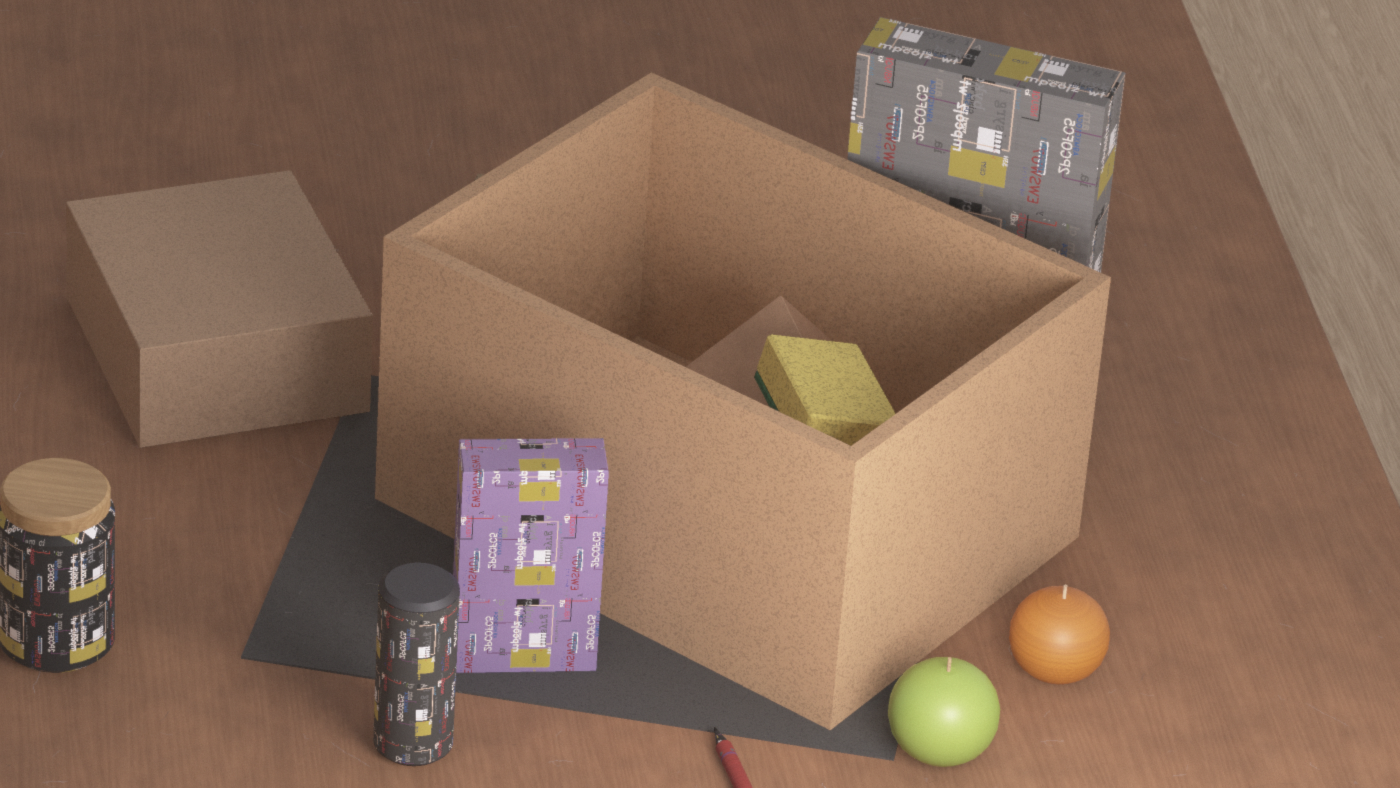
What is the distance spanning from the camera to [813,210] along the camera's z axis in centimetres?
380.7

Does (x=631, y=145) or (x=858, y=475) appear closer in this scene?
(x=858, y=475)

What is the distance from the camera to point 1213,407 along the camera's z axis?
3951 millimetres

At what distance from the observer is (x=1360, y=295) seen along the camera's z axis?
18.267 ft

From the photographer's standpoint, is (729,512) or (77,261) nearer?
(729,512)

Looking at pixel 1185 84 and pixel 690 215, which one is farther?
pixel 1185 84

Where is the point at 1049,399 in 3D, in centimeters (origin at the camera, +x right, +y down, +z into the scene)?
(24.0, 0.4, 367.4)

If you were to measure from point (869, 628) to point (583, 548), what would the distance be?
199 mm

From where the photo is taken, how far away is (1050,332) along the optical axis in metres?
3.634

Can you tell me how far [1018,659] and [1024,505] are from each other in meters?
0.123

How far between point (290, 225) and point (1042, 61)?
57.6 cm

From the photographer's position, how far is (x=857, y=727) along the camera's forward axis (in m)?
3.601

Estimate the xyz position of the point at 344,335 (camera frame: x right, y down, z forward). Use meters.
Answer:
(-0.254, -0.042, 3.828)

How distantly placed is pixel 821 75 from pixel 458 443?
724mm

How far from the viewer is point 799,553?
354.2 centimetres

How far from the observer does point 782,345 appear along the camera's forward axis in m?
3.638

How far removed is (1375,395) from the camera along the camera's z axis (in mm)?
5414
